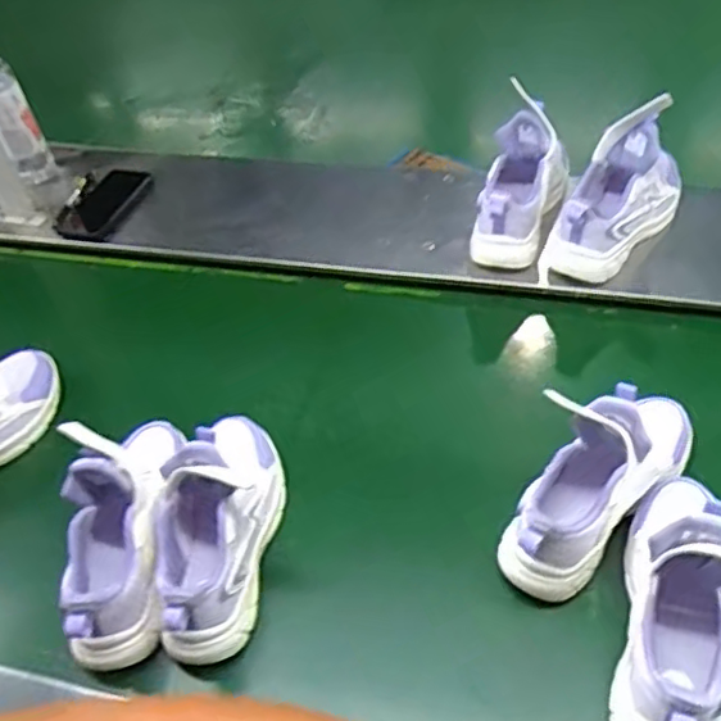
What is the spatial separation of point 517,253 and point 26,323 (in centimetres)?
80.8

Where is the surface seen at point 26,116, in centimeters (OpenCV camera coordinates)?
(-51.5, -37.7, 114.6)

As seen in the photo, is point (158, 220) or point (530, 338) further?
point (158, 220)

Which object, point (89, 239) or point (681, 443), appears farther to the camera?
point (89, 239)

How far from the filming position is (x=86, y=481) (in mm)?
684

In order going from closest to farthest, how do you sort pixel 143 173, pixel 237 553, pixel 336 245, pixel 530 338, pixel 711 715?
pixel 711 715 < pixel 237 553 < pixel 530 338 < pixel 336 245 < pixel 143 173

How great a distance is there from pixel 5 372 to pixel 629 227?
0.766 meters

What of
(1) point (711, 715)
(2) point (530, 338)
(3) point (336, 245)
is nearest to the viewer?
(1) point (711, 715)

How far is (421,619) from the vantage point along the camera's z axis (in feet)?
2.349

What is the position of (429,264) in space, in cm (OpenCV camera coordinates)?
(9.4, -13.1, 101.7)

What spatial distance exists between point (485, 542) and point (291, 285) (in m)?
0.481

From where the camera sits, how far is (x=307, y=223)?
3.492 feet

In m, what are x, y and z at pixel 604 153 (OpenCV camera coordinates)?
(0.297, -0.252, 0.903)

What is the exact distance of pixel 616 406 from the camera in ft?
2.137

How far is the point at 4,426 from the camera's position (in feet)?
2.747

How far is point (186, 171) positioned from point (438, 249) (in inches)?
17.27

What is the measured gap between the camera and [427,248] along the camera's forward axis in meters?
1.018

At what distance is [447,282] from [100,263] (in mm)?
524

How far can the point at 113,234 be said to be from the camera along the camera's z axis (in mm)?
1115

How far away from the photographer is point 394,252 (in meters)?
1.034

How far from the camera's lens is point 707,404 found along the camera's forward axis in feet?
2.710

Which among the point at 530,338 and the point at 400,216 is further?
the point at 400,216

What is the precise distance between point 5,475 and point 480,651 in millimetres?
562
